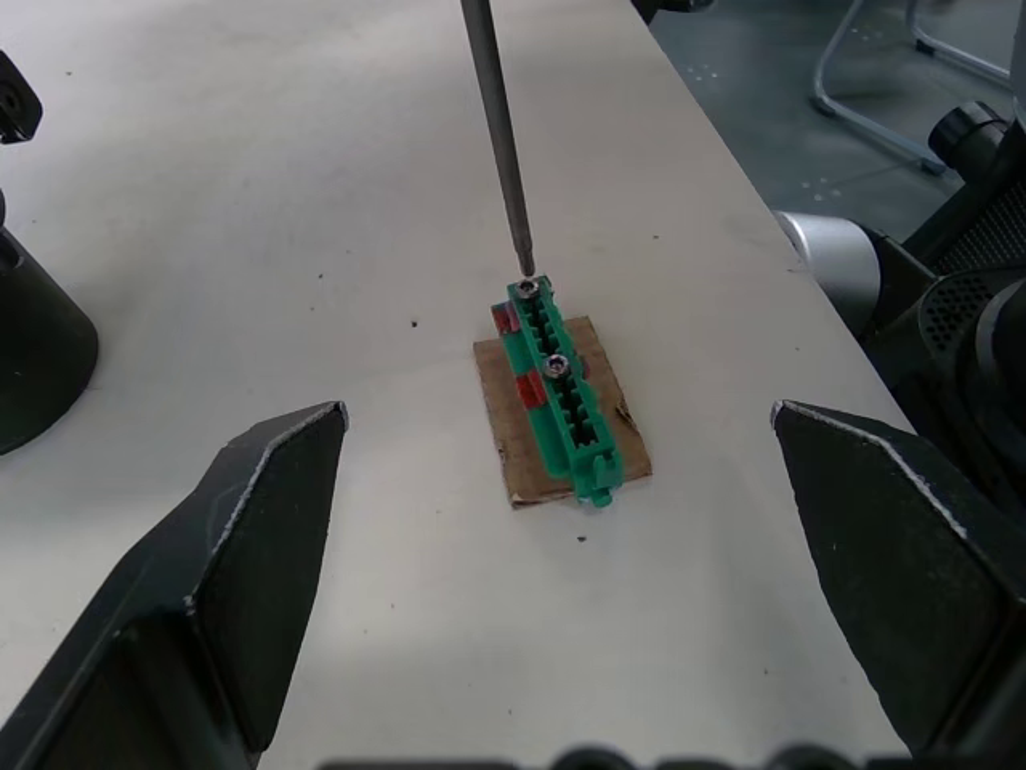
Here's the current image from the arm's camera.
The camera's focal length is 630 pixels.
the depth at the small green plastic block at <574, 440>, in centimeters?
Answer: 11.6 cm.
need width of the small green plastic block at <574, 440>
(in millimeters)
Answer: 13 mm.
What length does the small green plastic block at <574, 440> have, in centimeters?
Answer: 4.9 cm.
